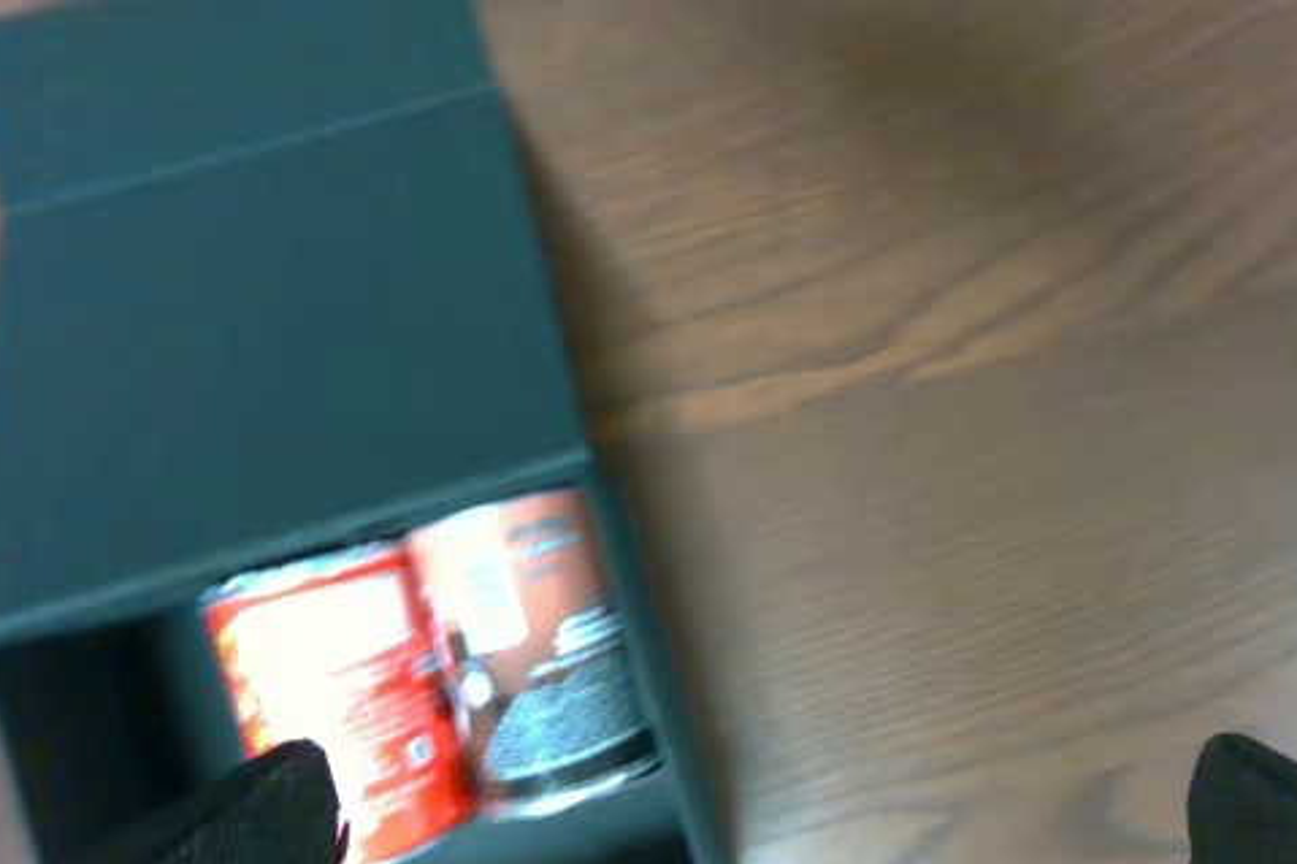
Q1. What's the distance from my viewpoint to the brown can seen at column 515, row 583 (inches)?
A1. 11.2

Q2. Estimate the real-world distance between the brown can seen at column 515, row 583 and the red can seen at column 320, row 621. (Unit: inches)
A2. 2.5

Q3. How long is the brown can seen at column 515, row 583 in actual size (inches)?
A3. 3.9

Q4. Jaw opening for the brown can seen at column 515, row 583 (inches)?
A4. 2.3

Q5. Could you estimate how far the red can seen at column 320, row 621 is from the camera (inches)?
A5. 11.1

